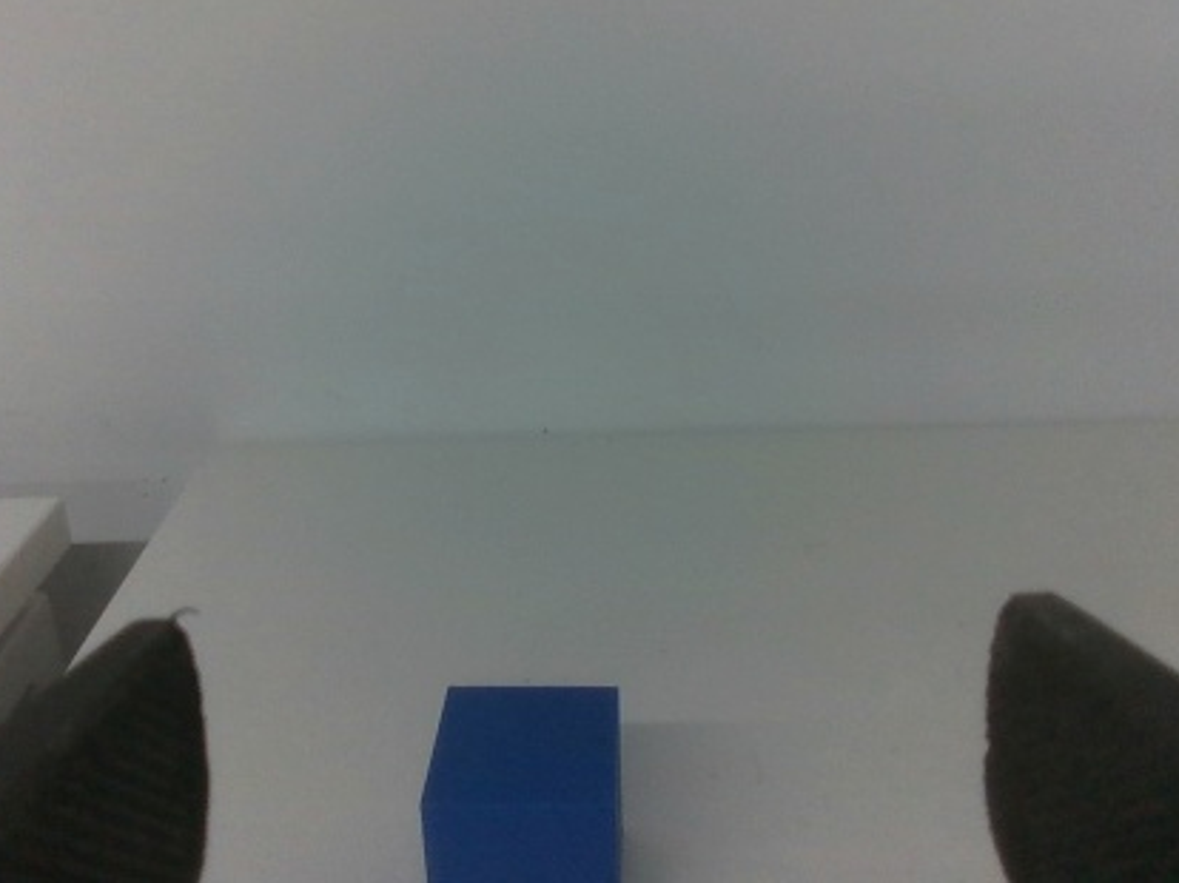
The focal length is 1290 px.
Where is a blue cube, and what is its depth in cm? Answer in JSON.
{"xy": [525, 779], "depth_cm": 34.6}
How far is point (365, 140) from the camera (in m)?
0.61
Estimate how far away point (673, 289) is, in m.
0.63
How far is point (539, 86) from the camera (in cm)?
59.5
